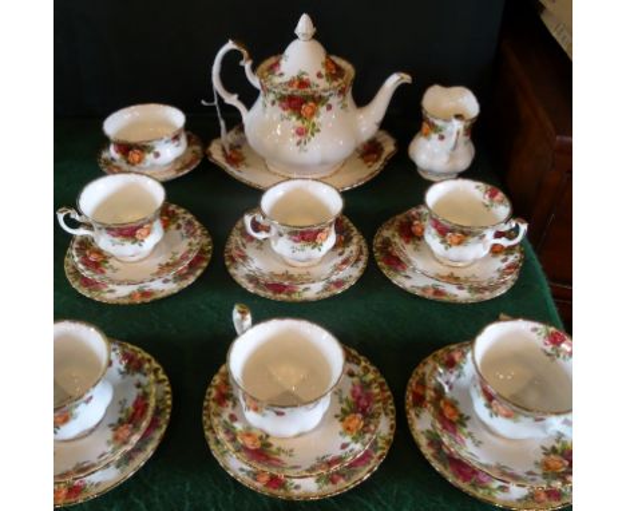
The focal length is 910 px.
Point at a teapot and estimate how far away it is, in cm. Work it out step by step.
Pixel: (305, 107)
Opposite edges: (214, 67), (372, 134)
Span in the image = √((372 - 214)² + (134 - 67)²) = 172 px
Actual span ≈ 18.4 cm
Depth = focal length × actual span / span in the image = 910 × 18.4 / 172 = 97.3 cm
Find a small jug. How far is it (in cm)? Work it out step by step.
Pixel: (444, 133)
Opposite edges: (435, 179), (455, 87)
Span in the image = √((455 - 435)² + (179 - 87)²) = 94 px
Actual span ≈ 10.6 cm
Depth = focal length × actual span / span in the image = 910 × 10.6 / 94 = 102.6 cm
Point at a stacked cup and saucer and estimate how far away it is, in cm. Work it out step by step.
Pixel: (296, 411)
Opposite edges: (226, 360), (376, 467)
Span in the image = √((376 - 226)² + (467 - 360)²) = 184 px
Actual span ≈ 15.3 cm
Depth = focal length × actual span / span in the image = 910 × 15.3 / 184 = 75.7 cm
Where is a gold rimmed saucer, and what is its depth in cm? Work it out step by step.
Pixel: (317, 480)
Opposite edges: (226, 471), (391, 443)
Span in the image = √((391 - 226)² + (471 - 443)²) = 167 px
Actual span ≈ 13.4 cm
Depth = focal length × actual span / span in the image = 910 × 13.4 / 167 = 73.0 cm
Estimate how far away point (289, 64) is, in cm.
95.0
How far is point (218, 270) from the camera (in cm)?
90.7
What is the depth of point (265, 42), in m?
1.085
